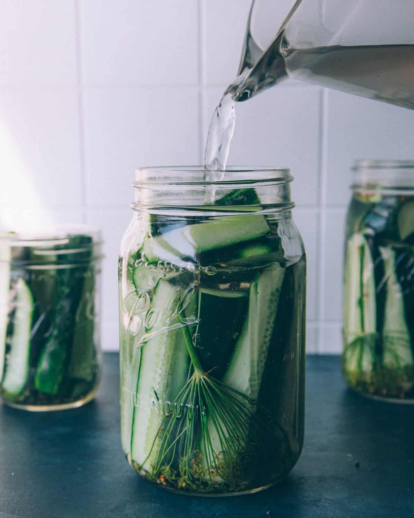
the jar neck at column 212, row 191 longest dimension (mm): 82
the green cucumber wedge at column 250, row 345 longest dimension (mm): 118
the glass mason jar at column 212, row 330 longest dimension (mm): 169
the jar rim at column 211, row 176 longest dimension (mm): 84
